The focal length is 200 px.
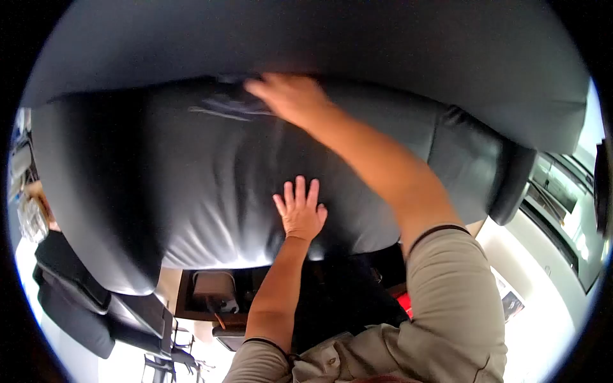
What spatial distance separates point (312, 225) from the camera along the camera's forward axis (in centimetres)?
45.1

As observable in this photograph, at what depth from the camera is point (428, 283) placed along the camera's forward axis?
0.506ft

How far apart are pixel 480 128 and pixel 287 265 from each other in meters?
0.81

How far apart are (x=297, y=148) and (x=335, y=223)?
0.27m

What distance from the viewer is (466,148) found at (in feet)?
1.73

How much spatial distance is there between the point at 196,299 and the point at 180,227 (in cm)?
57.4

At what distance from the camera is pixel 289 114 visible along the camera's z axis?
0.971ft

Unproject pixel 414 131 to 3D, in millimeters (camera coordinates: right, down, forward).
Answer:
(279, -156, 457)

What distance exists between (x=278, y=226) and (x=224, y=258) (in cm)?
19.6

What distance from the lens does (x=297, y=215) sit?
0.44 m

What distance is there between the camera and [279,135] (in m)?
0.38

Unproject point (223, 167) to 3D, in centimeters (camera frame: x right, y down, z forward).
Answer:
(-16.9, -4.3, 35.9)

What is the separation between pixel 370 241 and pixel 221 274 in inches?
32.43

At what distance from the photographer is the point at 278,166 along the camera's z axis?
0.40 metres

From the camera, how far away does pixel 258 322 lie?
28.8 cm

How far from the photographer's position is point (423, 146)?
1.601ft

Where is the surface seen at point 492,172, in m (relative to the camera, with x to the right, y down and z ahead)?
(0.900, -0.081, 0.654)
